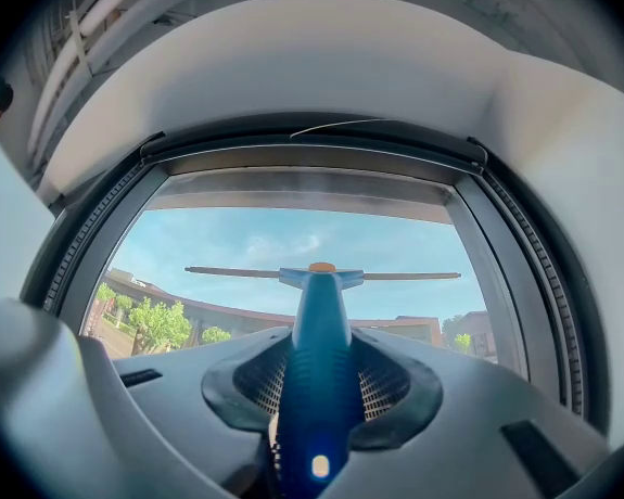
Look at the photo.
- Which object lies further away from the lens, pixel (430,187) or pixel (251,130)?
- Pixel (430,187).
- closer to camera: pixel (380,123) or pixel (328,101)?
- Pixel (380,123).
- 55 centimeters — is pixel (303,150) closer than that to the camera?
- Yes.
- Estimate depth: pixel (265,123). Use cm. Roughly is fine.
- Approx. 24 centimeters.
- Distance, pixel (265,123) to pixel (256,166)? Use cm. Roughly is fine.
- Approx. 11 centimeters.
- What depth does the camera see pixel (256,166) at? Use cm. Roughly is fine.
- Approx. 34 centimeters.
